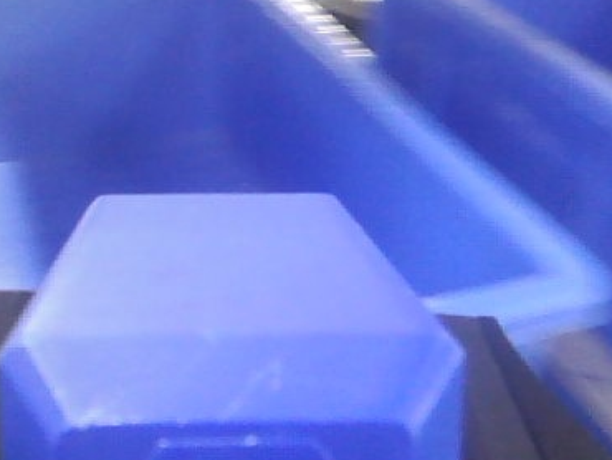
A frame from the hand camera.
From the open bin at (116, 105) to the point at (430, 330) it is 674 millimeters.
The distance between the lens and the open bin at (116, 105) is 718 millimeters.
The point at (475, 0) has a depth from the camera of 602 millimeters.
